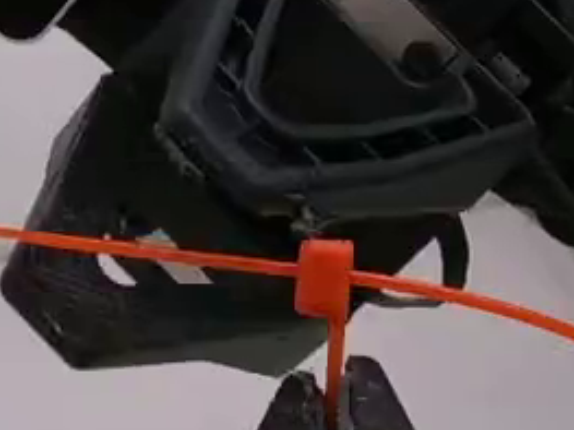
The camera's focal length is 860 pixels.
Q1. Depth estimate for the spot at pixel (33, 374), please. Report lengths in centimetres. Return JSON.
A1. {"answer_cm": 81.1}

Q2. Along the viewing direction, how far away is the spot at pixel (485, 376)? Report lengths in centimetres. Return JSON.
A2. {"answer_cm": 73.9}

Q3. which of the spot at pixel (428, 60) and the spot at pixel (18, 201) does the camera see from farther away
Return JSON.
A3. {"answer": "spot at pixel (18, 201)"}

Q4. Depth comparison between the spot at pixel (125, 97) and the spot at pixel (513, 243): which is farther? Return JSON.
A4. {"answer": "spot at pixel (513, 243)"}

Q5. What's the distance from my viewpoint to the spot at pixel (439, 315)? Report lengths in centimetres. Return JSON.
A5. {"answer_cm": 82.8}

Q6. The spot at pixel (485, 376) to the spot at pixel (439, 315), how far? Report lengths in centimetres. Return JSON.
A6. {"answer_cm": 10.0}

